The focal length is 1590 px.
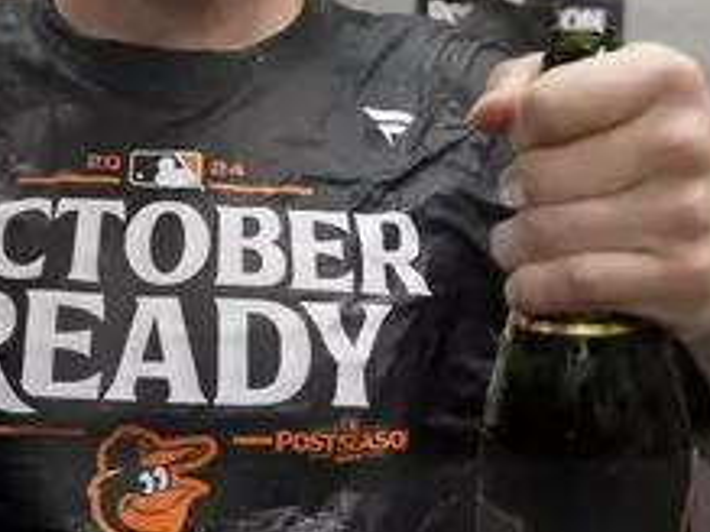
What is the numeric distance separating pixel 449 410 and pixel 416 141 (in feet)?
0.62

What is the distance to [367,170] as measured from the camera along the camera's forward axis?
1.10m

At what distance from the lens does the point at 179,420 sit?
102 centimetres

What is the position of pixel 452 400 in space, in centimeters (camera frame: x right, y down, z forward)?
(6, 9, 109)

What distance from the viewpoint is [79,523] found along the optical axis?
3.27ft

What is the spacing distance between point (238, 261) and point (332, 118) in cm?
14

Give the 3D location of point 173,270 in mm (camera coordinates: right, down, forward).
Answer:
(-120, 3, 1043)

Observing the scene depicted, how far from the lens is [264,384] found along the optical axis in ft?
3.39

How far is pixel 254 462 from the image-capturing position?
1023 millimetres

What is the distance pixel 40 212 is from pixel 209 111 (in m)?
0.14

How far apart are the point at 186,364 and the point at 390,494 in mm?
157

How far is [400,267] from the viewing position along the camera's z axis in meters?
1.07

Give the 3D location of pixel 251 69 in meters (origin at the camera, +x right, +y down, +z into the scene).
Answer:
(-0.07, -0.14, 1.12)

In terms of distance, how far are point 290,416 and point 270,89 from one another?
0.78ft

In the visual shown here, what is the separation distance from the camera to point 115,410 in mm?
1012

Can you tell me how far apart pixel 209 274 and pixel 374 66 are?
8.8 inches

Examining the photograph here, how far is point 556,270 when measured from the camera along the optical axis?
0.81 metres

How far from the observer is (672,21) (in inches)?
138
